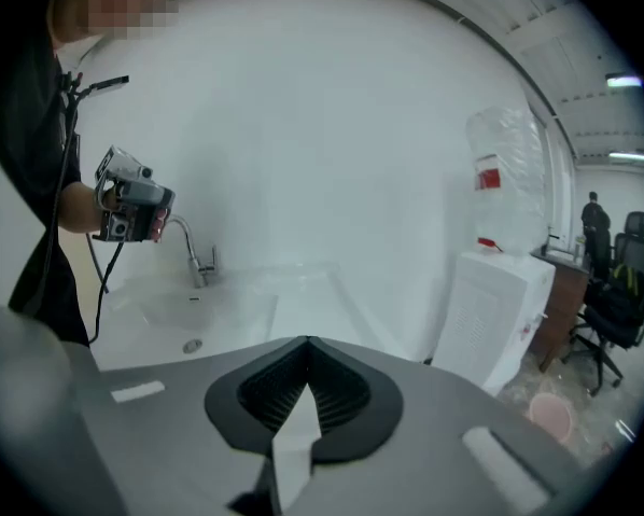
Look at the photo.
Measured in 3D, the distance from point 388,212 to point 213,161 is 683 millimeters.
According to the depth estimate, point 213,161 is 469 millimeters from the camera.
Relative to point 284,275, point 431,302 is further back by 141 millimeters.
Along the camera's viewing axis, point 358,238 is 610 millimeters out.
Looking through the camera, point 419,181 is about 588 millimeters away.
